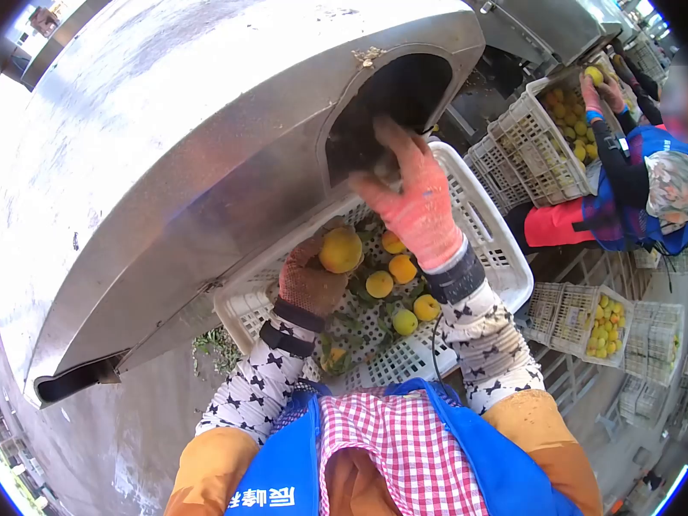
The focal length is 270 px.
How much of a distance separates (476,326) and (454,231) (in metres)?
0.109

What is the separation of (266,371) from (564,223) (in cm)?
90.2

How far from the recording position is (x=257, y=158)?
176mm

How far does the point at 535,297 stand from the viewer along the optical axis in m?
1.298

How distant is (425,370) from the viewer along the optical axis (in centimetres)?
43.9

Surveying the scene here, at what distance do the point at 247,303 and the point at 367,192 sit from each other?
1.300 feet

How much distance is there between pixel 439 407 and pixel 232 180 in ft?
0.842

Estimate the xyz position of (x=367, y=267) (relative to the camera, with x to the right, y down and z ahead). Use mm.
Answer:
(61, 24, 682)

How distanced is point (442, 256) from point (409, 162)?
9.7 cm

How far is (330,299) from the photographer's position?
34.4 centimetres

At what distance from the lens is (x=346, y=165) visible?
0.365m

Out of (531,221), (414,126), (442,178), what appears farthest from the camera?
(531,221)

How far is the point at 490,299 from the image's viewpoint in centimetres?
26.6

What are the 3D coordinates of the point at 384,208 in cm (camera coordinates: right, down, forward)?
(3.9, -4.8, 25.0)

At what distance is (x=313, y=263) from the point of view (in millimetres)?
347

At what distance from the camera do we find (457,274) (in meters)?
0.256

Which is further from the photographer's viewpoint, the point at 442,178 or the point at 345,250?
the point at 345,250

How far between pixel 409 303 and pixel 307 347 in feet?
1.399

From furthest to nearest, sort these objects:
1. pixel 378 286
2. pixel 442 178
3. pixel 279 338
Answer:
pixel 378 286, pixel 279 338, pixel 442 178

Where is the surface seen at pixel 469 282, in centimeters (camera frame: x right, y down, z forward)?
(13.2, 2.6, 25.4)

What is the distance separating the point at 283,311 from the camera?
32.5cm

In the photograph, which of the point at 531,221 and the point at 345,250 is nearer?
the point at 345,250
